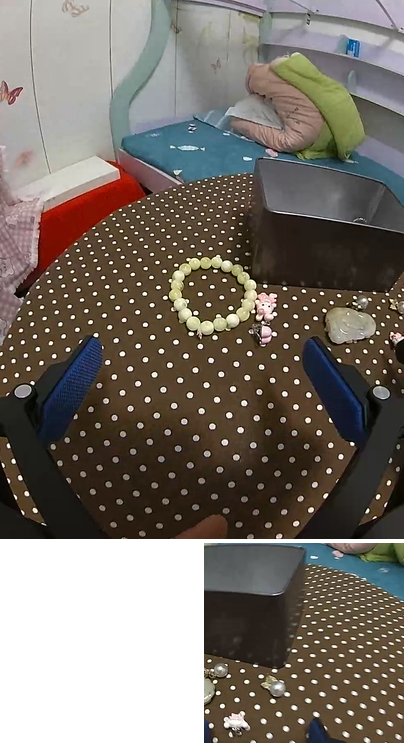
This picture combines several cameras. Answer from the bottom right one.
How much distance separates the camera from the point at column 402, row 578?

0.99 m

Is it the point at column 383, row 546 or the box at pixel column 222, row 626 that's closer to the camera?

the box at pixel column 222, row 626

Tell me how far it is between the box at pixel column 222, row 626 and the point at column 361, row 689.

0.12 m

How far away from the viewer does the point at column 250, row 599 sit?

0.12 m

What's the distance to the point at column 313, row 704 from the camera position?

0.14 m

